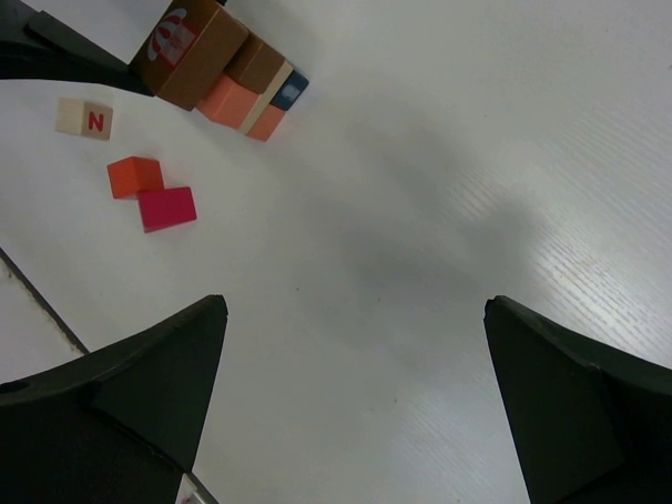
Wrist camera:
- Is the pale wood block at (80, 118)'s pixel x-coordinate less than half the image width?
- yes
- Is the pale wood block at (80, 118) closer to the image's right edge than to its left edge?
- no
